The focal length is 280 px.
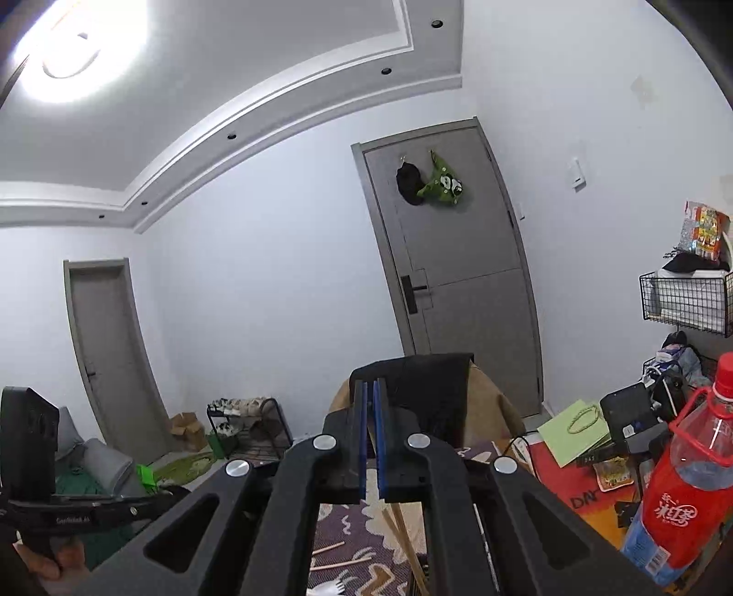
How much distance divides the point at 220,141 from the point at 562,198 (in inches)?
84.78

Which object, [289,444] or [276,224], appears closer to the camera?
[276,224]

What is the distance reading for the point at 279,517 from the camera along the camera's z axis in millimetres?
49

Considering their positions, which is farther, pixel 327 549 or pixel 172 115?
pixel 172 115

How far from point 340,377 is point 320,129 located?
5.774 feet

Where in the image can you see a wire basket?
[687, 298]

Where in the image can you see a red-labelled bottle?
(678, 495)

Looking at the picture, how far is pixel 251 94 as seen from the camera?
4.447 feet

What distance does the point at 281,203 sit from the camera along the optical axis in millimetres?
1805

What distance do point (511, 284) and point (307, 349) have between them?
1405mm

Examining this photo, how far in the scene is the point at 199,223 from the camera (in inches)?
77.62

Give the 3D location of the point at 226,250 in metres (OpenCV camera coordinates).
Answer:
(-1.073, -0.497, 1.940)

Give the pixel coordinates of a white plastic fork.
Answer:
(337, 586)

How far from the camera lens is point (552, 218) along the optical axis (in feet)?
3.316

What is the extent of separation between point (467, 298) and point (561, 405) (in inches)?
34.73

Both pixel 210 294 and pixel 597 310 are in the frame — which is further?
pixel 210 294

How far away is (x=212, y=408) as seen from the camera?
1923 mm

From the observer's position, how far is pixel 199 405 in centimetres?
223.7

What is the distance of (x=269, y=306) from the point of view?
6.296 feet

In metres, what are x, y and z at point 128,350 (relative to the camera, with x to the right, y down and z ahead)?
(-2.305, 0.351, 2.000)
